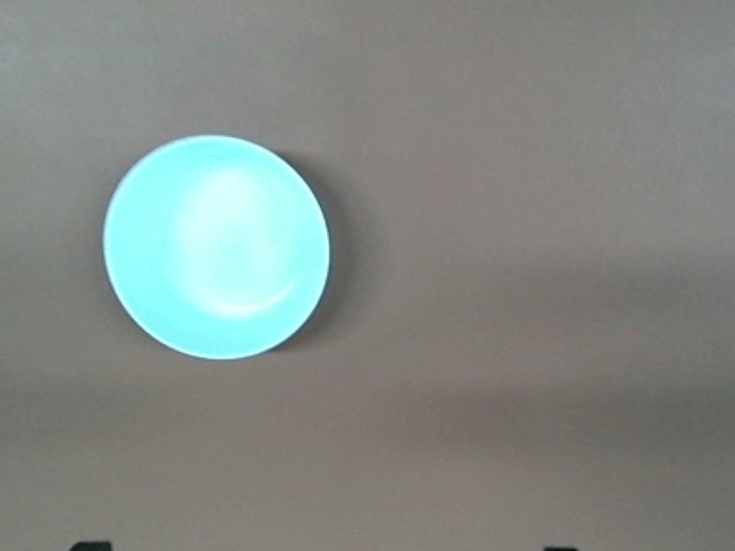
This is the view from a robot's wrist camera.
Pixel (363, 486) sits 45.1 centimeters from the camera.
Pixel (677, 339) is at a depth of 42.8 centimeters.
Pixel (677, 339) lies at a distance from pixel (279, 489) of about 26.0 centimeters.
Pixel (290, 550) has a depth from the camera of 45.9 centimeters.
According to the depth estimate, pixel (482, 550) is 45.4 centimeters from the camera.
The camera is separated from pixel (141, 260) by 41.5 centimeters.
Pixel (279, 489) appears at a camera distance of 45.3 centimeters.
